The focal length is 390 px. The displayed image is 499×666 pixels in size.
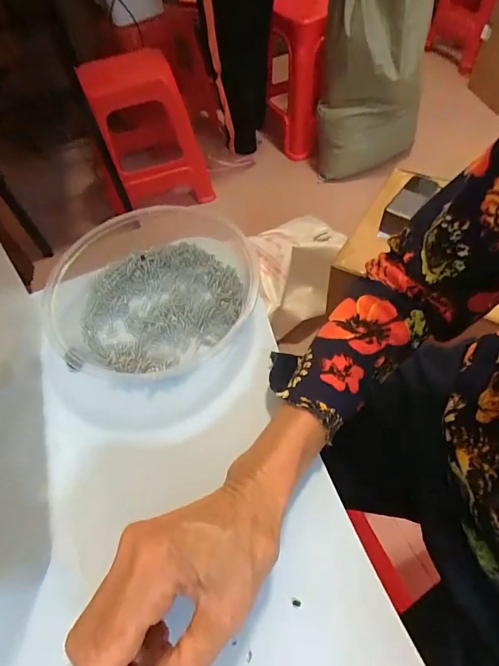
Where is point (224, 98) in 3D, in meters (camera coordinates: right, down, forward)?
(-0.094, -0.870, 1.456)

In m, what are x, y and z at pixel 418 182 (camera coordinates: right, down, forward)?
(0.328, -0.291, 0.761)

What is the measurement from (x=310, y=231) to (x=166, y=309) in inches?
42.16

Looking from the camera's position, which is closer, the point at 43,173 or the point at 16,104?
the point at 16,104

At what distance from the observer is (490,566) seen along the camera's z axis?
1.105 feet

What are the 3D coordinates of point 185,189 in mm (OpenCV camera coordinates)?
(-265, -592, 1618)

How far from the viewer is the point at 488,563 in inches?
13.34

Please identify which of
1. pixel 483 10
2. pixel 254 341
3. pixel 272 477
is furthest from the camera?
pixel 483 10

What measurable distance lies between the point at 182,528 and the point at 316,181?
164.2 centimetres

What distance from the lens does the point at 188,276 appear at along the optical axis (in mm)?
389

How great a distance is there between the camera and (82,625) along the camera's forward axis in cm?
18.8

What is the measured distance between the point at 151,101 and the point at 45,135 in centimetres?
42.2

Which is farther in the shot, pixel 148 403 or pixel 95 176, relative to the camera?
pixel 95 176

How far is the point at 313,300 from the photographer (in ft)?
3.720

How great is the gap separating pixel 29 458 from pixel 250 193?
61.41 inches

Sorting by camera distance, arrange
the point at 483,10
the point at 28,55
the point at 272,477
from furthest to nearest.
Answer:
the point at 483,10
the point at 28,55
the point at 272,477

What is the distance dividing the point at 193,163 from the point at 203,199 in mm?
154

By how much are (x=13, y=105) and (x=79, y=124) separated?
231 millimetres

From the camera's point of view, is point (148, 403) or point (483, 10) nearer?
point (148, 403)

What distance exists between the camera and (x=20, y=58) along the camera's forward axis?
1143 millimetres

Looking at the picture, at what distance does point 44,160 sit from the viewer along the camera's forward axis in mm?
1594

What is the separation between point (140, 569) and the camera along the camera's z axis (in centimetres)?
18.5

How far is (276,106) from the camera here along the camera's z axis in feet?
6.098
